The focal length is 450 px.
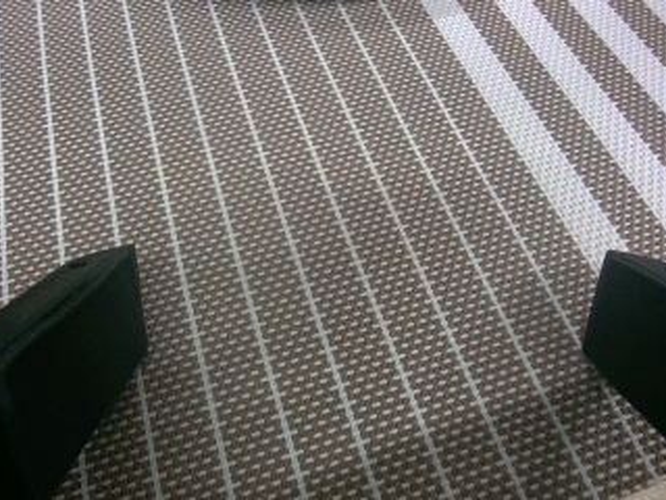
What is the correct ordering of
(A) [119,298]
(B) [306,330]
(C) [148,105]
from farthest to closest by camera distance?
1. (C) [148,105]
2. (B) [306,330]
3. (A) [119,298]

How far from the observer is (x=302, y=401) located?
0.305 feet

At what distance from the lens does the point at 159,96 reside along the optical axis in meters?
0.128

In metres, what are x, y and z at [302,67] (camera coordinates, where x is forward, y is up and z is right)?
(0.134, 0.054, -0.009)

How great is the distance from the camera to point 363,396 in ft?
0.307

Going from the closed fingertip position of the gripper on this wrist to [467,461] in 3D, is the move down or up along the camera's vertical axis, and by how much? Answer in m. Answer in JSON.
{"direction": "down", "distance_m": 0.034}

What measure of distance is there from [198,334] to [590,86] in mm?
128

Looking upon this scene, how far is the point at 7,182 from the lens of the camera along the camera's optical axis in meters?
0.115

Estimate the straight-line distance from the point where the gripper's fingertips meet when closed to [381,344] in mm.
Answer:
20

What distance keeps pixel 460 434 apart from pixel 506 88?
0.315ft

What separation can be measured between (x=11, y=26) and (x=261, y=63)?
0.083 m

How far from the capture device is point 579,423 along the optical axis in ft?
0.302

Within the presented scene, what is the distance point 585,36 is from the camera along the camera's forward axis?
0.463 ft

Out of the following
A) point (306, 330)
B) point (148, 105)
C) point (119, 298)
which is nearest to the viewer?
point (119, 298)

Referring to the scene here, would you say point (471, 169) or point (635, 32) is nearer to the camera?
point (471, 169)

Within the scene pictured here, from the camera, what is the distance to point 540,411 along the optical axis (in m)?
0.093

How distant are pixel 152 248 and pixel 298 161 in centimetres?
4.3

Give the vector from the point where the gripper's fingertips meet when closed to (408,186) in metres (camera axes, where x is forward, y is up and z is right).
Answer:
(0.002, 0.024, 0.012)

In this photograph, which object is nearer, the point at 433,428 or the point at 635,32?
the point at 433,428

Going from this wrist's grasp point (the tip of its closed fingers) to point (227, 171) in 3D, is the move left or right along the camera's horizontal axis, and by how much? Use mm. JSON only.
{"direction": "left", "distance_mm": 34}

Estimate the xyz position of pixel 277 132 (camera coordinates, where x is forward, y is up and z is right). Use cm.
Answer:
(12.3, 3.2, -1.5)

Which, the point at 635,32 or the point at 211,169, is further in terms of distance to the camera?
the point at 635,32

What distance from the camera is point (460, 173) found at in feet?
0.387

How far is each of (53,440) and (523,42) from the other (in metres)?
0.154

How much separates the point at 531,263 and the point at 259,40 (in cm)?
10.2

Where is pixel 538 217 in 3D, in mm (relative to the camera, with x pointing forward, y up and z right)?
(113, 8, 51)

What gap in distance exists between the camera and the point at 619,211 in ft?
0.374
